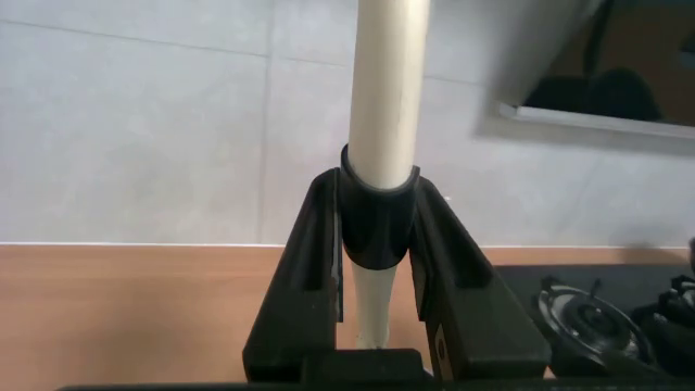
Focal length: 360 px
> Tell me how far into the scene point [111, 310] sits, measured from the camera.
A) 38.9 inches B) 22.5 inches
B
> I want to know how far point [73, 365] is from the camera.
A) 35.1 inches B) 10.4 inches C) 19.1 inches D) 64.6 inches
C
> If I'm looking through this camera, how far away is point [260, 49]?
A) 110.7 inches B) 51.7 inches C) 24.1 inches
C
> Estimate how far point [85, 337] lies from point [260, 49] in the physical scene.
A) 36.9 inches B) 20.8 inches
B
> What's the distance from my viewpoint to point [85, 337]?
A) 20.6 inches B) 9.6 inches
A
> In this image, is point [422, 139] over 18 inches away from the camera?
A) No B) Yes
B
